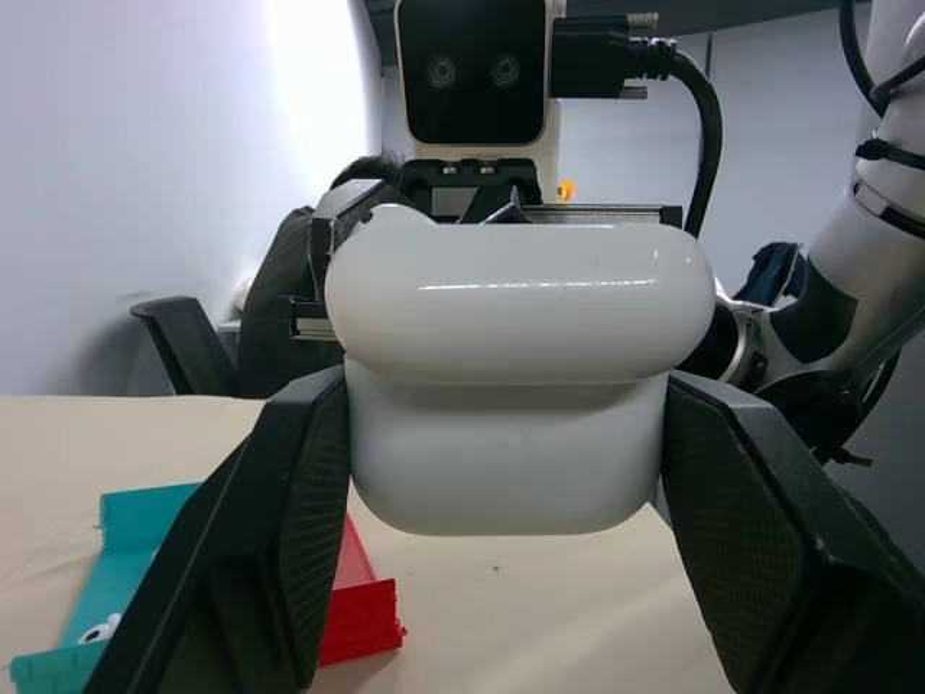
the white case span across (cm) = 5
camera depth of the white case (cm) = 8
